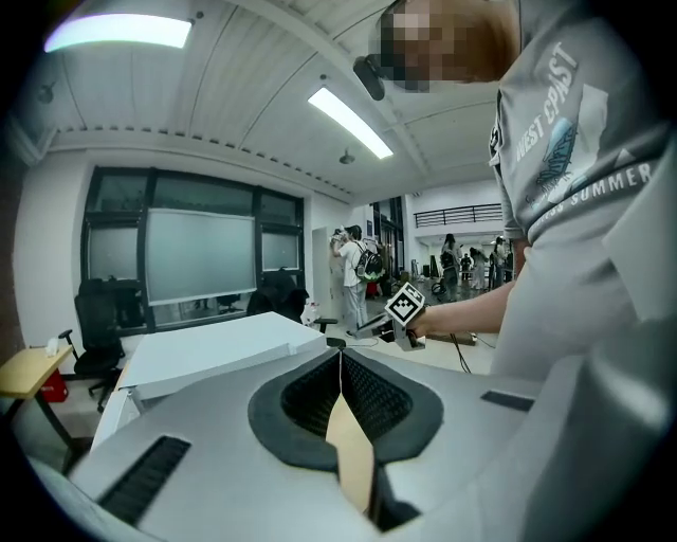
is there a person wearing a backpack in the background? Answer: yes, there is
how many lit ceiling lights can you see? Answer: there are two lit ceiling lights.
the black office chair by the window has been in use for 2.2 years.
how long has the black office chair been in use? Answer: 2.2 years
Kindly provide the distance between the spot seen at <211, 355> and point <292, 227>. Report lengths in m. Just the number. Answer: 3.07
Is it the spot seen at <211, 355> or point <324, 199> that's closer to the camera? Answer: spot seen at <211, 355>
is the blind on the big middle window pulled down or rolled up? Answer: pulled down
